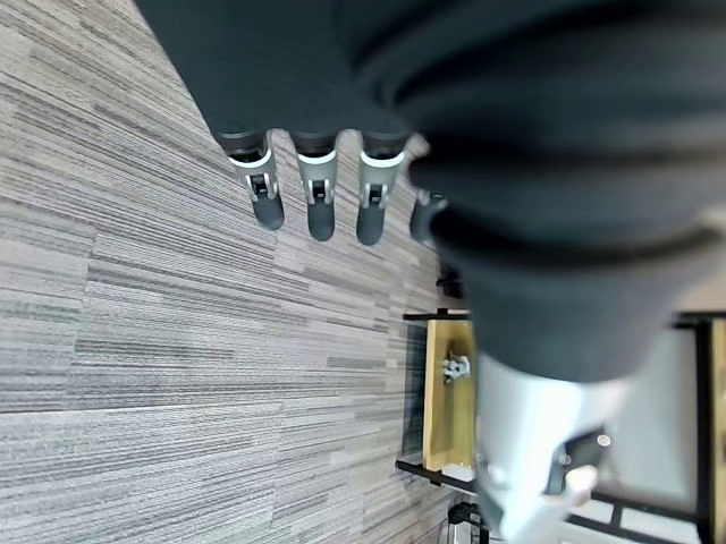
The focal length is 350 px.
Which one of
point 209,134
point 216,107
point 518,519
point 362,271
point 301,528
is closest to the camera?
point 216,107

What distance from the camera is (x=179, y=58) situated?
0.214 feet

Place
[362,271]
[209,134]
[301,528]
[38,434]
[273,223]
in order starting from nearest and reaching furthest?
1. [273,223]
2. [38,434]
3. [209,134]
4. [301,528]
5. [362,271]

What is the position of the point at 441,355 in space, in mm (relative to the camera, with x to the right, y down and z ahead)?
(253, 219, 1235)

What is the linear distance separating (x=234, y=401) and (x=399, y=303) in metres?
0.656

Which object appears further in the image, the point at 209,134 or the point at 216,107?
the point at 209,134

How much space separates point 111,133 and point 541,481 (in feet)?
2.341

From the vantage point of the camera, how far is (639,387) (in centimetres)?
100.0

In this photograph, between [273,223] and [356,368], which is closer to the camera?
[273,223]

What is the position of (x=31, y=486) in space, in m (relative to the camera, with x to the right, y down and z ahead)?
(-0.457, 0.262, 0.467)

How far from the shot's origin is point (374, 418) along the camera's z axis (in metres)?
1.089

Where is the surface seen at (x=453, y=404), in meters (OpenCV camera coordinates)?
(0.300, 0.401, 1.268)

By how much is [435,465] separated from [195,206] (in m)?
1.051

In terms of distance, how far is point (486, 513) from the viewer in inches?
4.72

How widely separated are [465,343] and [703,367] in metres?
0.641

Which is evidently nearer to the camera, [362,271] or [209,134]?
[209,134]

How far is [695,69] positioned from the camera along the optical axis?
37 millimetres

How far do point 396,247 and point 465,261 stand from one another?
1.160 m

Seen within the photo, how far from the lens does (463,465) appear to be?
121.2 cm

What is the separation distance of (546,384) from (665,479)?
1.178m

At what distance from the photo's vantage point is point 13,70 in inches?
18.03

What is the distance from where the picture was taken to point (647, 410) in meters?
0.969

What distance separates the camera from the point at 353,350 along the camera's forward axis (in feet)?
3.338
